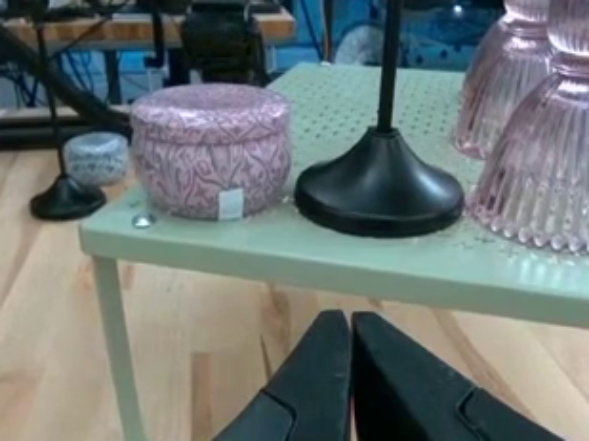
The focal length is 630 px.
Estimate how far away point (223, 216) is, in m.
0.234
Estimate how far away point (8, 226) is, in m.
0.542
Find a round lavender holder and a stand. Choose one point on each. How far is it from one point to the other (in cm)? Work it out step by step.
Round lavender holder: at (210, 128), depth: about 21.7 cm
Stand: at (374, 193), depth: about 22.8 cm
Offset across the image: about 6.2 cm
Depth offset = 22.8 - 21.7 = 1.1 cm
Distance = sqrt(offset across the image^2 + depth offset^2) = sqrt(6.2^2 + 1.1^2) = 6.3 cm
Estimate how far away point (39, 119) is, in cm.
75.4
